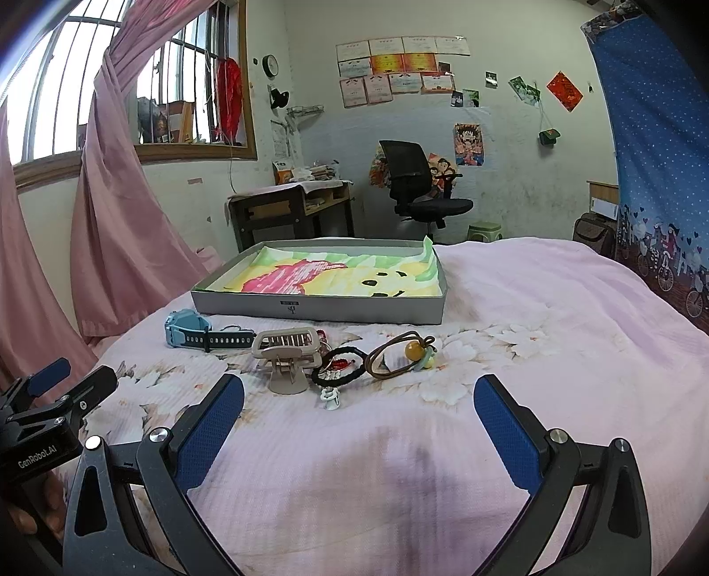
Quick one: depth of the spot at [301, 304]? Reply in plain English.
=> 31.8 centimeters from the camera.
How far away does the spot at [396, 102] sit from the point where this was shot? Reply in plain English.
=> 179.9 centimeters, roughly.
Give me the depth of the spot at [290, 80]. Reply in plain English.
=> It's 178.2 centimeters away.
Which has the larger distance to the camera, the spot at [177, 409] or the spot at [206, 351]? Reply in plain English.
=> The spot at [206, 351] is further away.
